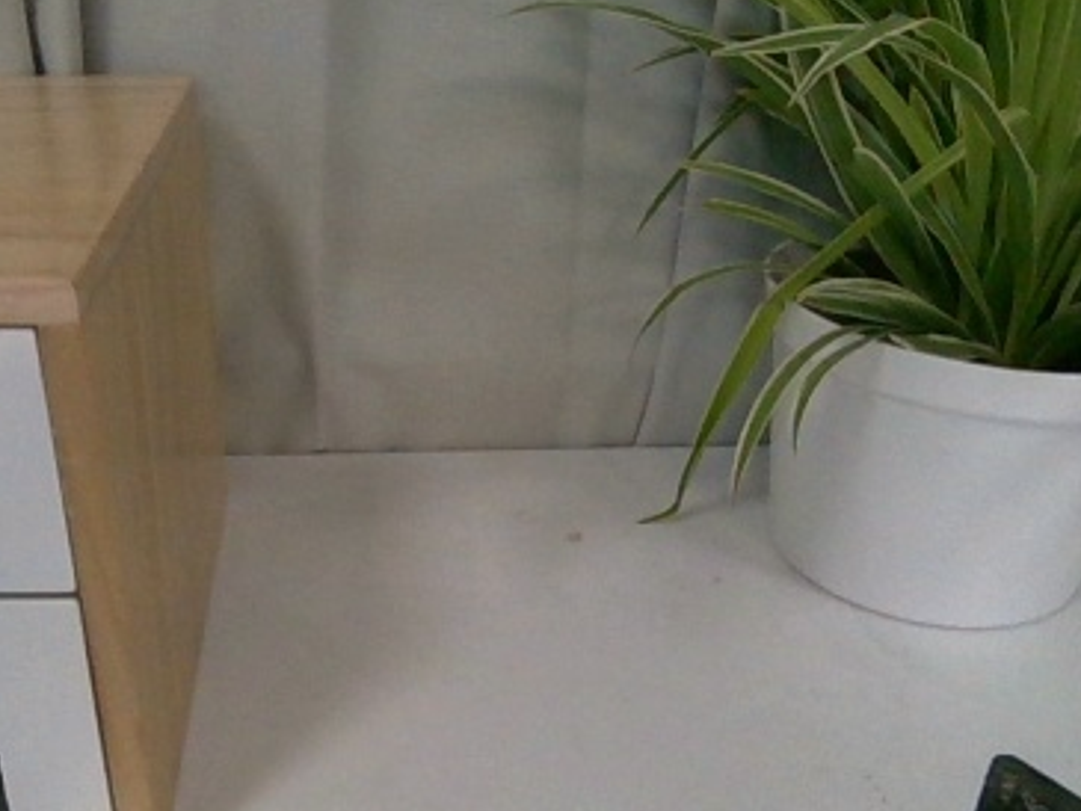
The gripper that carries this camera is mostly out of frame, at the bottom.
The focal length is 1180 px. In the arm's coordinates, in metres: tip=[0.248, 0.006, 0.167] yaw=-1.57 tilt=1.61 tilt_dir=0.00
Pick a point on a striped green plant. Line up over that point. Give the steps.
Striped green plant: at (1052, 96)
Spot straight below the gripper: below the picture
Error right in the picture ~ 0.231 m
Error up in the picture ~ 0.353 m
Picture right, in the arm's axes = (cos(yaw), sin(yaw)) = (cos(-1.57), sin(-1.57)) = (0.001, -1.000)
Picture up, in the arm's axes = (-sin(yaw), cos(yaw)) = (1.000, 0.001)
Move = error right * picture right + error up * picture up = 0.231 * (0.001, -1.000) + 0.353 * (1.000, 0.001) = (0.353, -0.231) m
Goal = tip + move = (0.248, 0.006) + (0.353, -0.231) = (0.601, -0.225) m
Length of the move = sqrt(0.353**2 + (-0.231)**2) = 0.422 m
Already lined up (within 0.02 m)? 0.422 >= 0.02, so no
